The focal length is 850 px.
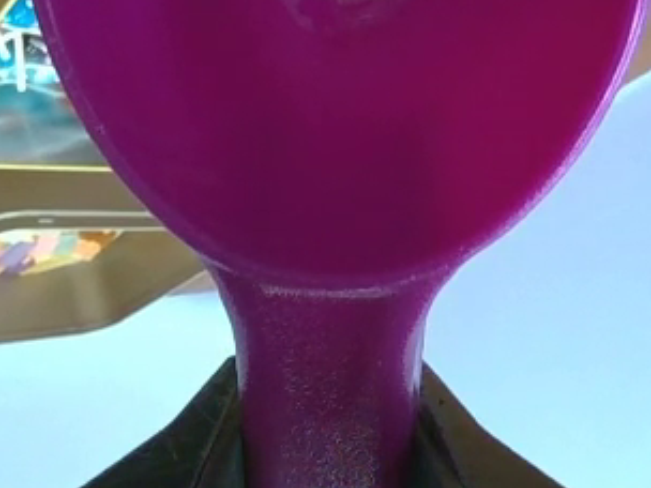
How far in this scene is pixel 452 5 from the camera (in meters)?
0.08

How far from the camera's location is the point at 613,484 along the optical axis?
0.69 m

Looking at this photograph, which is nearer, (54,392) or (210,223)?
(210,223)

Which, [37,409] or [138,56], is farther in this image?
[37,409]

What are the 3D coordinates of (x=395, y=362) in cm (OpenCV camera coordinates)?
(0.8, 1.4, 9.9)

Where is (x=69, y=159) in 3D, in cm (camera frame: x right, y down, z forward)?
(-11.4, -3.8, 37.9)

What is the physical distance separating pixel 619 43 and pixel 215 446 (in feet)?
0.20

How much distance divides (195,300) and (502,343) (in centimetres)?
34.5

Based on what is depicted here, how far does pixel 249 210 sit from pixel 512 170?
27mm

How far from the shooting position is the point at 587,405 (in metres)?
0.70

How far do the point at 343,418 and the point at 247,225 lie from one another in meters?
0.03

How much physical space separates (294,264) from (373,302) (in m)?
0.01

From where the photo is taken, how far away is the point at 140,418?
31.99 inches

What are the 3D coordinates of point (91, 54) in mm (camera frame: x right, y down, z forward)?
(-23, -19, 84)

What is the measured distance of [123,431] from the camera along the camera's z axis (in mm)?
794

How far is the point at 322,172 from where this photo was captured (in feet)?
0.29

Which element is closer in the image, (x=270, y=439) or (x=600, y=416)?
(x=270, y=439)

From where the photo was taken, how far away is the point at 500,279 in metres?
0.76

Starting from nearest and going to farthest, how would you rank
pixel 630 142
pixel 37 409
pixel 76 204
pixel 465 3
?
pixel 465 3, pixel 76 204, pixel 630 142, pixel 37 409

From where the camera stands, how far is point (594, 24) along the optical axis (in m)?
0.08

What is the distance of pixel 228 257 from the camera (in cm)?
8.9

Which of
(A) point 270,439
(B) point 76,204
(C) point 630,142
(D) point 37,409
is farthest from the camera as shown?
(D) point 37,409
